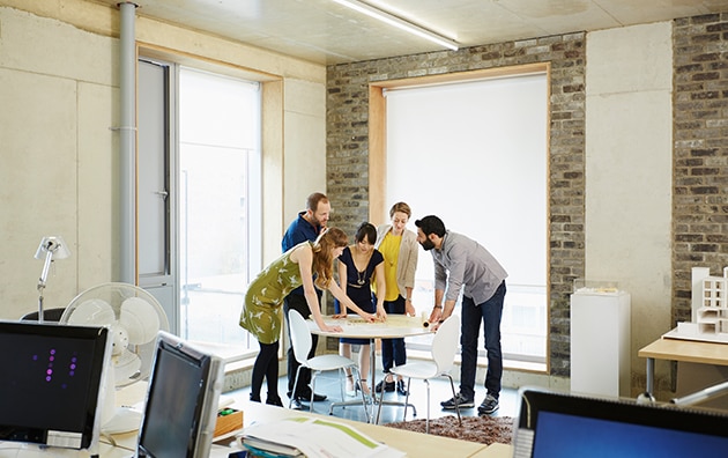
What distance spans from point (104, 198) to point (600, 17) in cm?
428

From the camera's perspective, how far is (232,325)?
708 centimetres

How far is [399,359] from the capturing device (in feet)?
20.7

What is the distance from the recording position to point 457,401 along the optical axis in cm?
562

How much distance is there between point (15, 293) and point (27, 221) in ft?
1.67

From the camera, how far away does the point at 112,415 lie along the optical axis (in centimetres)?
266

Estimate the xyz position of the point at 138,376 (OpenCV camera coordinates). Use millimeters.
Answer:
(-901, 588, 2834)

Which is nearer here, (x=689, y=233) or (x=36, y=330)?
(x=36, y=330)

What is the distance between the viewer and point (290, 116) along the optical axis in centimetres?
743

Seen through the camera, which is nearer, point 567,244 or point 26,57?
point 26,57

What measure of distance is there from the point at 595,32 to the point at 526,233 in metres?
1.94

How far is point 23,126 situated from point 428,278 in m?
4.17

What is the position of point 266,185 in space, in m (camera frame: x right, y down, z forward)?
(-1.02, -0.45, 7.43)

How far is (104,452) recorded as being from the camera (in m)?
2.42

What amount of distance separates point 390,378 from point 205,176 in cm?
259

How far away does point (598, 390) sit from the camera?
5.80 meters

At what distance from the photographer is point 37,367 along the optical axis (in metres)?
2.34

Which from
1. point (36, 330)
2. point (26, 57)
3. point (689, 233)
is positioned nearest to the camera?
point (36, 330)

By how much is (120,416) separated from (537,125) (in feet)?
17.0

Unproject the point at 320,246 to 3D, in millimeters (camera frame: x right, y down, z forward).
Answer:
(-307, 127, 5035)

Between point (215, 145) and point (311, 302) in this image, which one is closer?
point (311, 302)

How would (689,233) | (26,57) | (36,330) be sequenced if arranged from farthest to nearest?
(689,233)
(26,57)
(36,330)

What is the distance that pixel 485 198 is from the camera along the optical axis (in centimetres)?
712
